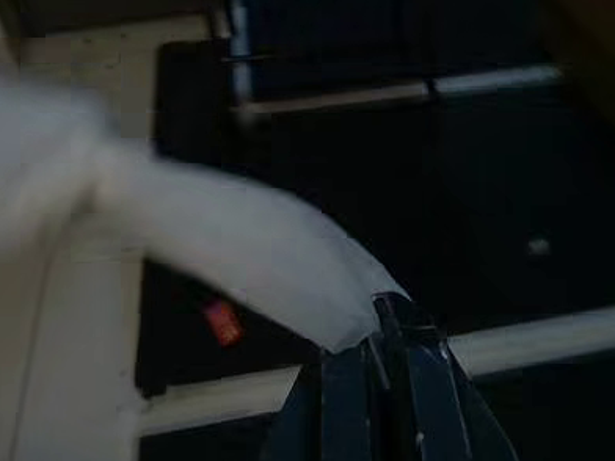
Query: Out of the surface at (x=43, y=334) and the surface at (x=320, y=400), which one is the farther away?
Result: The surface at (x=43, y=334)
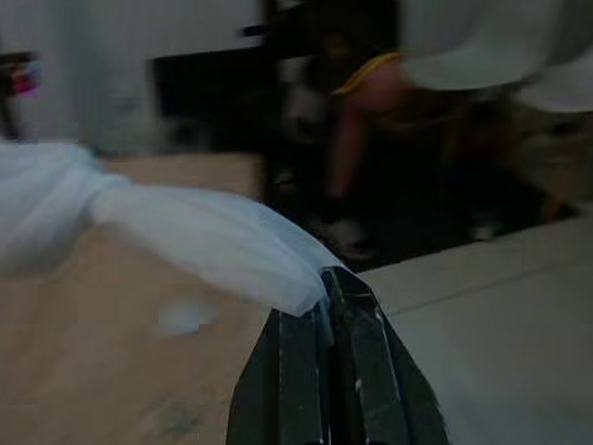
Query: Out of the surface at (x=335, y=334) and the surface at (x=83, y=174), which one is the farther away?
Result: The surface at (x=83, y=174)
